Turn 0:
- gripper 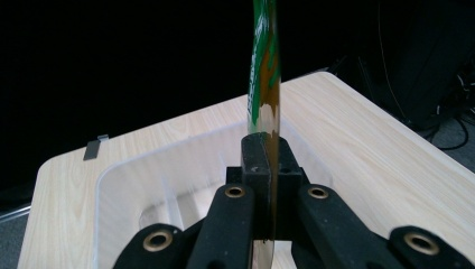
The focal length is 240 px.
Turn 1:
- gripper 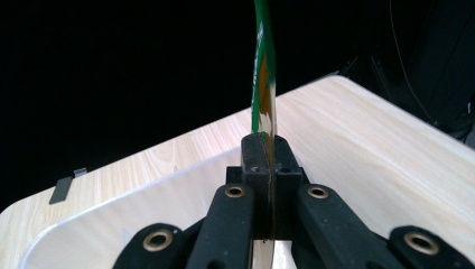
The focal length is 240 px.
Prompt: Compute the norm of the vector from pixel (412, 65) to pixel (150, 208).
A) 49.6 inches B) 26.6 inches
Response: A

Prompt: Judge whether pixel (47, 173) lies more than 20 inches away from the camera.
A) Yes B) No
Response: A

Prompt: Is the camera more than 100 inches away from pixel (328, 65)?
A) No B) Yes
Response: A

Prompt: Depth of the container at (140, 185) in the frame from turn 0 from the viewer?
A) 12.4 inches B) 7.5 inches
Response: A

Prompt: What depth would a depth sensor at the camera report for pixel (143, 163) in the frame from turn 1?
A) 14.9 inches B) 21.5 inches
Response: A

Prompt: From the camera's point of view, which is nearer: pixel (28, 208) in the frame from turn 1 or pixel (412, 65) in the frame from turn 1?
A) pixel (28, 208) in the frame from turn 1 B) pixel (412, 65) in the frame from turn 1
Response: A

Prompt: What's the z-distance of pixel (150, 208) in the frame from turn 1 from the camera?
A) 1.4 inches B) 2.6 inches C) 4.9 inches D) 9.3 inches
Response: D

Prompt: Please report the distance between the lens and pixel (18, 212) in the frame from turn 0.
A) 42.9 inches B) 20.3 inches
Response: A

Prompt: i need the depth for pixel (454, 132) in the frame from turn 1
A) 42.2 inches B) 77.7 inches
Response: A

